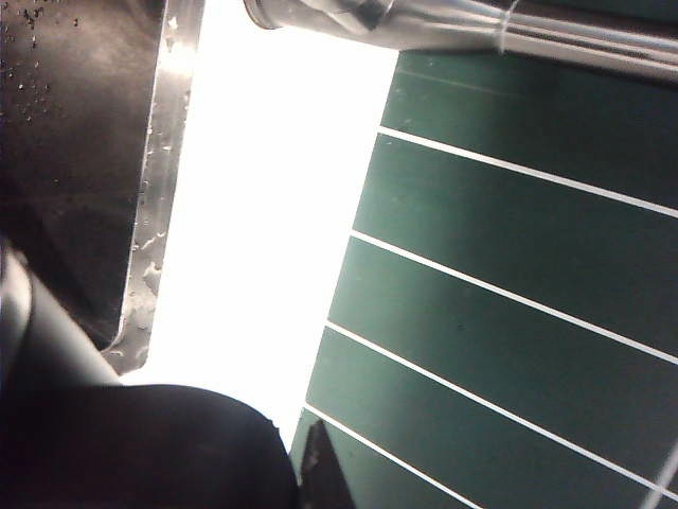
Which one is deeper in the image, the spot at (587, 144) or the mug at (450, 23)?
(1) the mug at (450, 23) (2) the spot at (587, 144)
2
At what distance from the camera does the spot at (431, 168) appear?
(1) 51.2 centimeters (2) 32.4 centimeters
2
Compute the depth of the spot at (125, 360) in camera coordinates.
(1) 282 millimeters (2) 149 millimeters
1
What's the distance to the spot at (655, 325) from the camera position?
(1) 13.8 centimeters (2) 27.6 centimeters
2
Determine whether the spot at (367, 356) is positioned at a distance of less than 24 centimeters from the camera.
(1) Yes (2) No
2
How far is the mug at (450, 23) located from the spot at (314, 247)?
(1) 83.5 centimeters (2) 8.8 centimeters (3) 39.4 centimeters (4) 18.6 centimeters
4
